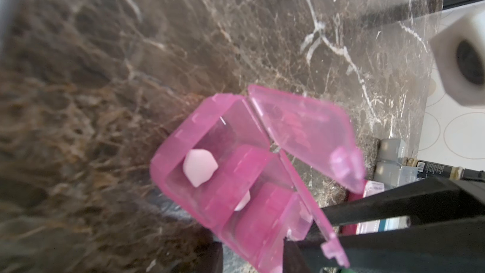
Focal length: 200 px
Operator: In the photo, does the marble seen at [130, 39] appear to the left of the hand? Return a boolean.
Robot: true
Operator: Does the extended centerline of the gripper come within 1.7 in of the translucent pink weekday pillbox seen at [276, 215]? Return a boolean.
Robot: true
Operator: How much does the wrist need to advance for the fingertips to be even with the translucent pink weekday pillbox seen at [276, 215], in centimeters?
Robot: 0.8 cm
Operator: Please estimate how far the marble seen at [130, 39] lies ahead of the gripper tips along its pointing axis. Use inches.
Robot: 0.3 in
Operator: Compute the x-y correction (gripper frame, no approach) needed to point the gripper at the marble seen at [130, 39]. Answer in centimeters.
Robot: 3.9 cm left; 8.6 cm up
